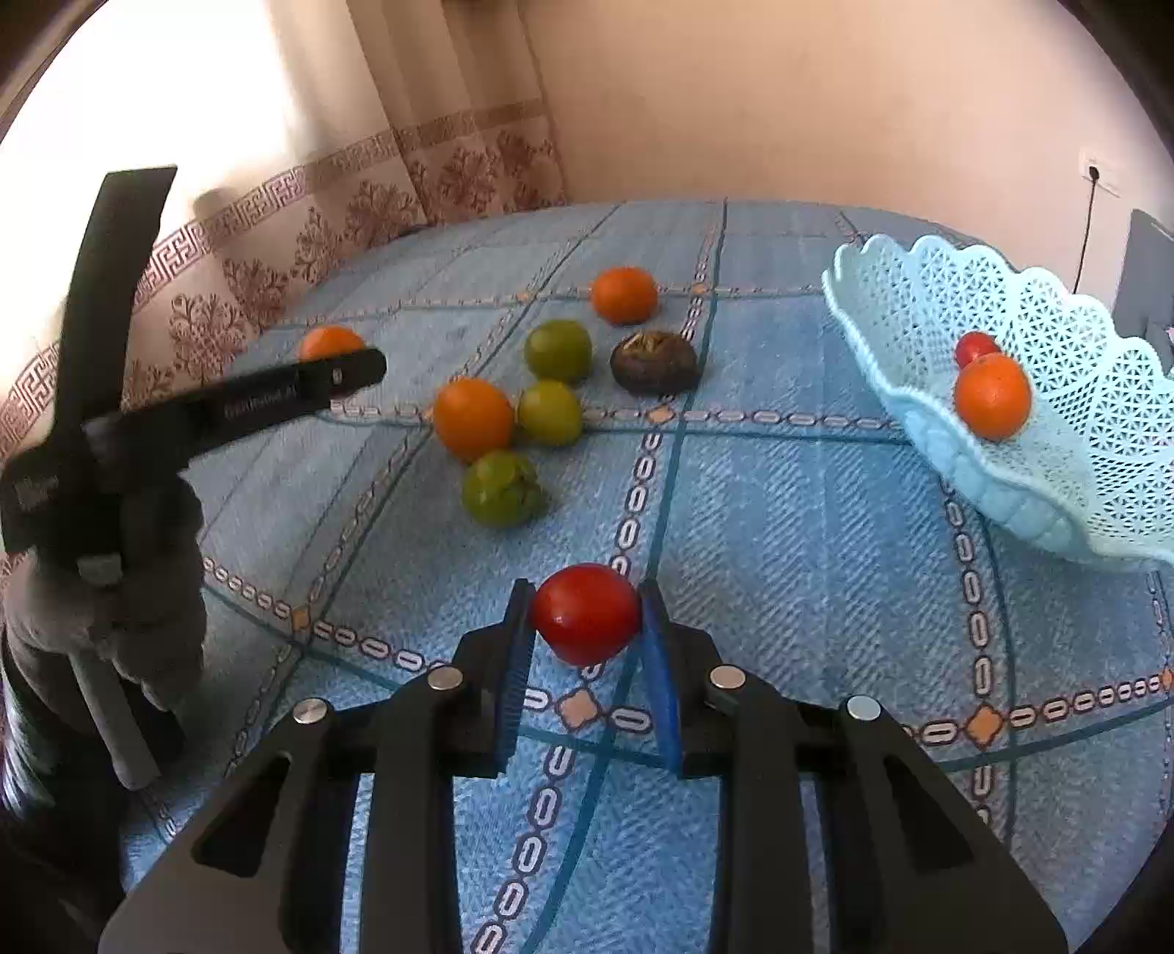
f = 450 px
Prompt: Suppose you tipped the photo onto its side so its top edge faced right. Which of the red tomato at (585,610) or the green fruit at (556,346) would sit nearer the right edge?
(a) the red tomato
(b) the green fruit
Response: b

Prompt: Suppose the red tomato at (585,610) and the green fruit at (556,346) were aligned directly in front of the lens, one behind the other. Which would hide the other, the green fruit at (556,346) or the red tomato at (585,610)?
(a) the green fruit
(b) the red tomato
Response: b

